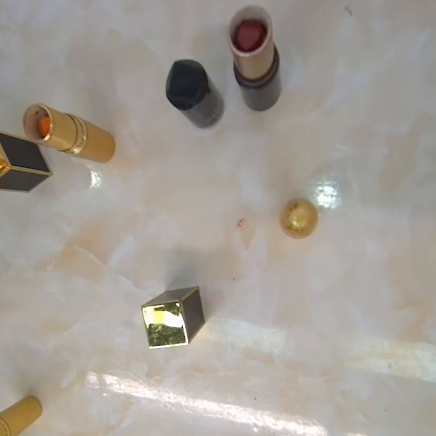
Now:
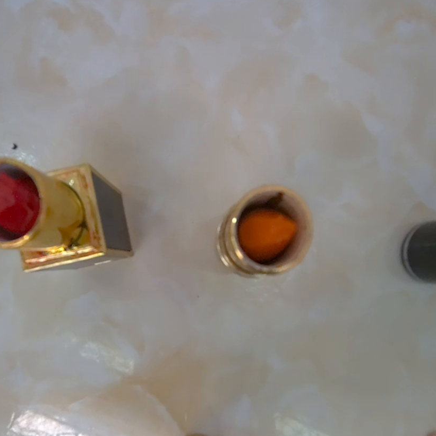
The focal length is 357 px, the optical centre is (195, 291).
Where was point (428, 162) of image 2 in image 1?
[189, 51]
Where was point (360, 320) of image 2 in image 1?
[178, 165]
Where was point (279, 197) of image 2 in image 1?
[41, 108]
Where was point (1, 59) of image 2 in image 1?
out of view
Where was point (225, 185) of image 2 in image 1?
[85, 115]
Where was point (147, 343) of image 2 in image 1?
[73, 220]
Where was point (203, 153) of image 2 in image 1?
[69, 101]
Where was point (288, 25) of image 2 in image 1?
[90, 6]
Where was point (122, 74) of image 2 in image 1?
[19, 75]
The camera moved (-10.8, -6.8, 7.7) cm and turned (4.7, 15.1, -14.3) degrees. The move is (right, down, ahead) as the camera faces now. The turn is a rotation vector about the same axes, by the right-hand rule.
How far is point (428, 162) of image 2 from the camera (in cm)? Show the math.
In image 1: (189, 51)
Lens distortion: small, but non-square pixels can throw off triangulation
Estimated depth ≈ 12.4 cm
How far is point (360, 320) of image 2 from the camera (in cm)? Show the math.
In image 1: (178, 165)
Lens distortion: small, but non-square pixels can throw off triangulation
Estimated depth ≈ 12.8 cm
